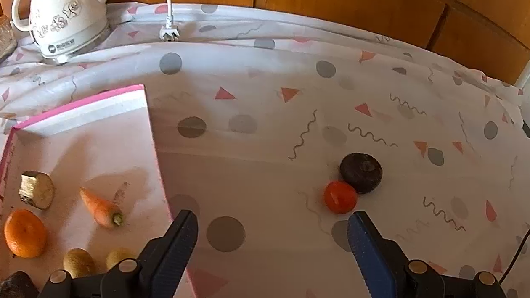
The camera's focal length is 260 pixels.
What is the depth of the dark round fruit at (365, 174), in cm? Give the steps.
True span: about 4.2 cm
Edge pixels: (344, 156), (377, 185)
Span in pixels = sqrt((377 - 344)^2 + (185 - 156)^2) = 44 px
Distance from the camera = focal length * true span / span in pixels = 260 * 4.2 / 44 = 24.8 cm
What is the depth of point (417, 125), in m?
0.324
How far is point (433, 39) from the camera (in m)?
0.448
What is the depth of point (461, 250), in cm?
20.1
